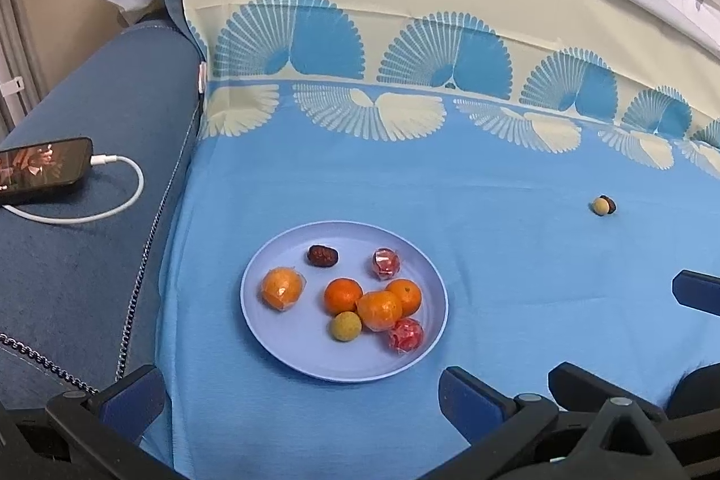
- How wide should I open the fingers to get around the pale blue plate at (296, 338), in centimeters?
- Maybe 19.9 cm.
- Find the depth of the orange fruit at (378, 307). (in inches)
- Roughly 14.5 in from the viewpoint.
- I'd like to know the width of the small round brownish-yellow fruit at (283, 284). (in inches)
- Just about 1.5 in.
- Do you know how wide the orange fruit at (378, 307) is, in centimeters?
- Best guess: 3.9 cm.
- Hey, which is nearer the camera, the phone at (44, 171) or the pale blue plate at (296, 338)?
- Looks like the phone.
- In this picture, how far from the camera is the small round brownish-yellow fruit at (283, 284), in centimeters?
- Looks like 39.5 cm.
